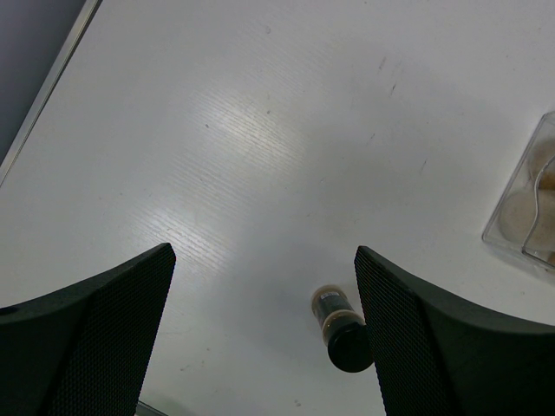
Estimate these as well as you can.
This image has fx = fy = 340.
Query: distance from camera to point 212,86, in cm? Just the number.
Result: 34.3
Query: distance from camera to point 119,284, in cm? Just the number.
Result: 10.1
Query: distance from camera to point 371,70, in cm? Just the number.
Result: 34.8
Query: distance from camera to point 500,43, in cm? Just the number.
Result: 35.2
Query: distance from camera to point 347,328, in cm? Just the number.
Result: 26.4
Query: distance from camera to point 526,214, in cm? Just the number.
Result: 34.9
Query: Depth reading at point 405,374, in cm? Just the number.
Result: 9.1
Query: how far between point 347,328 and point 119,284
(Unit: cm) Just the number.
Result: 20.5
